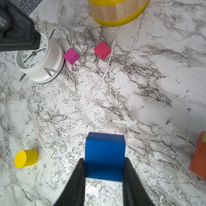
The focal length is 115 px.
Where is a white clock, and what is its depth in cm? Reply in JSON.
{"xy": [37, 58], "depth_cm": 27.8}
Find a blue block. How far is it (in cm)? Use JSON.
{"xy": [104, 148], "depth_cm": 8.5}
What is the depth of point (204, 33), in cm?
23.1
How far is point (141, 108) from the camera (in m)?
0.22
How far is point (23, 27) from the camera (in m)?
0.08
